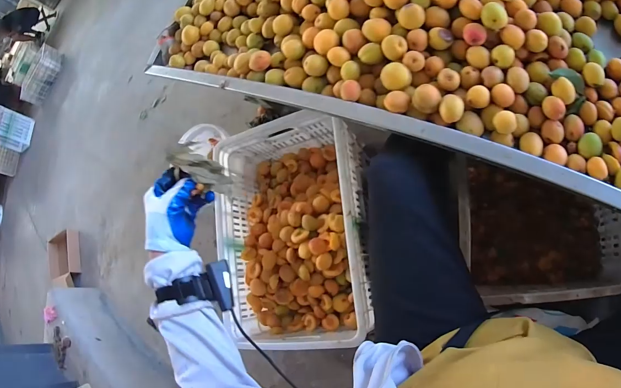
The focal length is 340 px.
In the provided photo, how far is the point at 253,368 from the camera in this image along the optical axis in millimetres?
976

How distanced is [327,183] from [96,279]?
4.475 feet

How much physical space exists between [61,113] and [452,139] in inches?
105.35

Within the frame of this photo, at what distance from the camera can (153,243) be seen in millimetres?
418

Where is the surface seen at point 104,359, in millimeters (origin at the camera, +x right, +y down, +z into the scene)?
(-741, 594, 941)

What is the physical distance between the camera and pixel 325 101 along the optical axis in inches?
20.81

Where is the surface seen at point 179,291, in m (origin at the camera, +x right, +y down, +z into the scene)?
(-0.169, 0.125, 0.400)

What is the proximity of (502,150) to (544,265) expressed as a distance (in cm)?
38.0

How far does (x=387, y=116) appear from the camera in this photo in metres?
0.477

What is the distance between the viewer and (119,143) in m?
1.538

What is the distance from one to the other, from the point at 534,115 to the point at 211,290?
525 mm

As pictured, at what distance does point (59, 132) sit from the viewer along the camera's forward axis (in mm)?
1975

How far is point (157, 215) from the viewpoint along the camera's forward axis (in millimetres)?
431

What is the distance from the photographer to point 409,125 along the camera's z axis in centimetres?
46.5

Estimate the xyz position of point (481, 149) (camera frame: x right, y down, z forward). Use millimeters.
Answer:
(232, -60, 415)

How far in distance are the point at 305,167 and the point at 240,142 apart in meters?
0.191

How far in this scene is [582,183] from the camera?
33.8 centimetres
